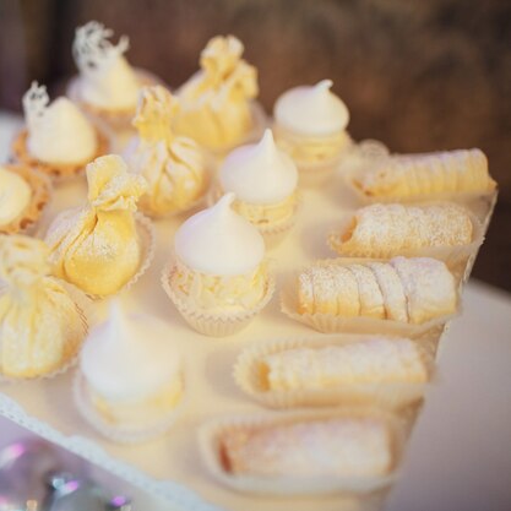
Please tell me the depth of the tartlet with white cream seen at (218, 271) as seen from the camera. Give it in metres. Tell me briefly.
Answer: The depth is 0.460m.
Say whether the sugar dusted roll seen at (304, 451) is located less than 0.19m from the camera that shot this.
Answer: no
dist the paper cupcake liner seen at (295, 484) to the golden pastry crust seen at (378, 286)? Give it in metres. Tell me briefly.
Answer: They're about 0.102m apart.
What is the depth value of the paper cupcake liner seen at (295, 484)? Give it in metres. Tell me briefly.
Answer: It's roughly 0.420m from the lens.
